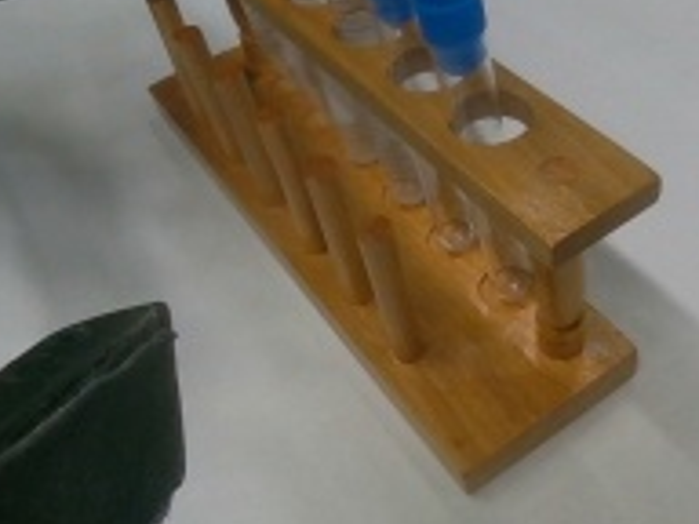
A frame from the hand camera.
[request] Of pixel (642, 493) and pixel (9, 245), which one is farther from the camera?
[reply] Pixel (9, 245)
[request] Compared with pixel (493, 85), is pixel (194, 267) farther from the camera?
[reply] Yes
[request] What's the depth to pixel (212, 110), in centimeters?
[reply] 30.8 cm
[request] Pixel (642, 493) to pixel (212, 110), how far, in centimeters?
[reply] 20.3 cm
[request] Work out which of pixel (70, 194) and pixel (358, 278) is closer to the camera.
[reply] Pixel (358, 278)
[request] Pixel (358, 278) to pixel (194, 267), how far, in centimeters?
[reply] 8.4 cm
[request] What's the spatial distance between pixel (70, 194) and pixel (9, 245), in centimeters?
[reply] 3.2 cm
